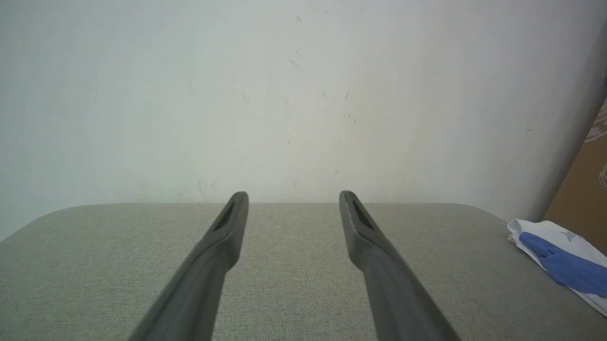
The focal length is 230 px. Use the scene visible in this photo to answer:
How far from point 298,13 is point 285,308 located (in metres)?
0.57

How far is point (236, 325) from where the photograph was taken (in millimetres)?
251

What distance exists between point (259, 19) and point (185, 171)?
1.337 feet

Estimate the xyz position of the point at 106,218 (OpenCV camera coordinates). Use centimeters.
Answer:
(-36.7, 10.3, 43.6)

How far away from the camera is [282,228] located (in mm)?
433

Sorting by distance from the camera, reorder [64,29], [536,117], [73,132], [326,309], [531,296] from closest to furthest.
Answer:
[326,309], [531,296], [64,29], [73,132], [536,117]

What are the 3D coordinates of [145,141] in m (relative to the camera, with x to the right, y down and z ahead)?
(-0.376, -0.053, 0.565)

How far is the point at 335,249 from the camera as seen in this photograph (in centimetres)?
38.6

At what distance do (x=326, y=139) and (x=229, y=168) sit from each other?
26.9 cm

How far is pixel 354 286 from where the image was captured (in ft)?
1.02

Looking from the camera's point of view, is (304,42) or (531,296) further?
(304,42)

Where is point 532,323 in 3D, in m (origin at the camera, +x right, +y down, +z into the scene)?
(0.304, 0.210, 0.286)

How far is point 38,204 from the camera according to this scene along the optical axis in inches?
22.58

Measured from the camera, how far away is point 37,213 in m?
0.58

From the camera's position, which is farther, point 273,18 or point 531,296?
point 273,18

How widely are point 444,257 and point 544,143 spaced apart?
0.78 m

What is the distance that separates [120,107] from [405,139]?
74.0cm

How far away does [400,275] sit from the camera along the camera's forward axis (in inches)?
2.40

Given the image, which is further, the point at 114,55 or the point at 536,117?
the point at 536,117

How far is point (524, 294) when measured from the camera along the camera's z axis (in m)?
0.33

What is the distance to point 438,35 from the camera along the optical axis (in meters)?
0.60

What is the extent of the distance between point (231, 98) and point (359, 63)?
32.9cm

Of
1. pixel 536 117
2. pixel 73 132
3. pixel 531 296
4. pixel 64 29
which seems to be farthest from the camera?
pixel 536 117
